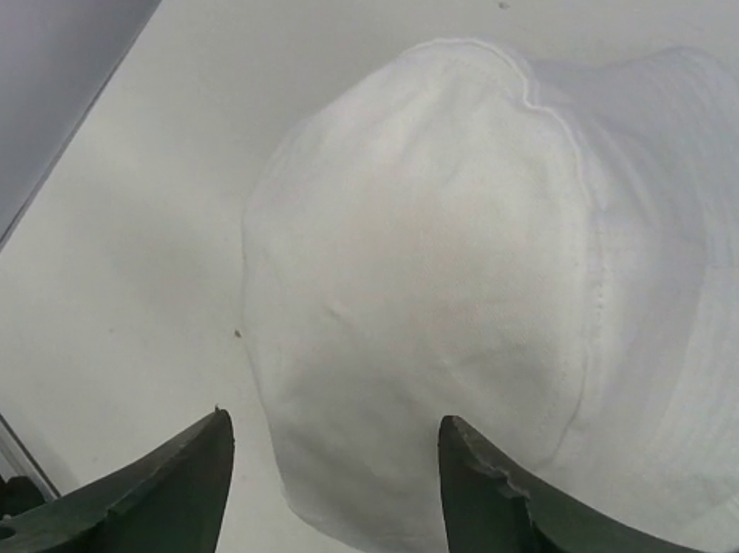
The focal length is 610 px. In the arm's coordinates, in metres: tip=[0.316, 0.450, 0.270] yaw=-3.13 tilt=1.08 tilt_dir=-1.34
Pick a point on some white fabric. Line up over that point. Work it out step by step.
White fabric: pixel (563, 257)
Going straight down, the gripper lands at: (364, 432)
Gap right in the image ~ 0.054 m
Gap up in the image ~ 0.041 m
Image right, in the arm's axes = (cos(yaw), sin(yaw)) = (cos(-3.13), sin(-3.13)) = (-1.000, -0.012)
Image up, in the arm's axes = (-sin(yaw), cos(yaw)) = (0.012, -1.000)
Move = gap right * image right + gap up * image up = 0.054 * (-1.000, -0.012) + 0.041 * (0.012, -1.000) = (-0.054, -0.042) m
Target = tip + move = (0.316, 0.450) + (-0.054, -0.042) = (0.262, 0.408) m
Length of the move = sqrt((-0.054)**2 + (-0.042)**2) = 0.068 m
Lined up before the move (within 0.02 m)? 0.068 >= 0.02, so no
